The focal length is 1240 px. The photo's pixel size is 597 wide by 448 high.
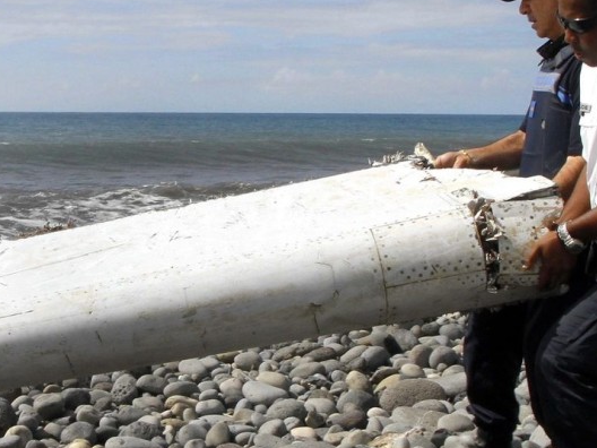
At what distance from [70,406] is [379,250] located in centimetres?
342

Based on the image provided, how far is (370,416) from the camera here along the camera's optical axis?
673cm

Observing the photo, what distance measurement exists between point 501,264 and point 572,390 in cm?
45

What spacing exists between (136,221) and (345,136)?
61.7 meters

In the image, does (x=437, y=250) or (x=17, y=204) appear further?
(x=17, y=204)

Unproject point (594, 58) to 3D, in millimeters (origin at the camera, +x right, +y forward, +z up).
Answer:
(875, 3900, 498)

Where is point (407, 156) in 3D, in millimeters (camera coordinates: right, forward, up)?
(442, 5261, 278)

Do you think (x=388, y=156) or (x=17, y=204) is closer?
(x=388, y=156)

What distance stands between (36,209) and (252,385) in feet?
52.6

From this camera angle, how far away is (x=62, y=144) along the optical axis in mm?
46092

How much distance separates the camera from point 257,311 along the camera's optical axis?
13.1 ft

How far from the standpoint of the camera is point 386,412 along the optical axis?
6850 millimetres

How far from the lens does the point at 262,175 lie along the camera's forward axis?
109ft

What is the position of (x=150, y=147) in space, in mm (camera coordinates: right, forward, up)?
(-5280, 44316, 2737)

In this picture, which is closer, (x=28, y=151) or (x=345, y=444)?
(x=345, y=444)

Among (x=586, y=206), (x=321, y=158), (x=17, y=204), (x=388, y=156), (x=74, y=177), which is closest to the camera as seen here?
(x=586, y=206)

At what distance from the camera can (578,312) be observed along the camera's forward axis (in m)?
3.85

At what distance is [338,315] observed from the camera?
4050 millimetres

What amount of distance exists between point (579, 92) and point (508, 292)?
89cm

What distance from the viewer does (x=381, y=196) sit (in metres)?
4.41

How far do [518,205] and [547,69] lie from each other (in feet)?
2.70

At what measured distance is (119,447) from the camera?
6168mm

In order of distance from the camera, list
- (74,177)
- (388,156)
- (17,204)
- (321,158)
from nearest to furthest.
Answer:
1. (388,156)
2. (17,204)
3. (74,177)
4. (321,158)
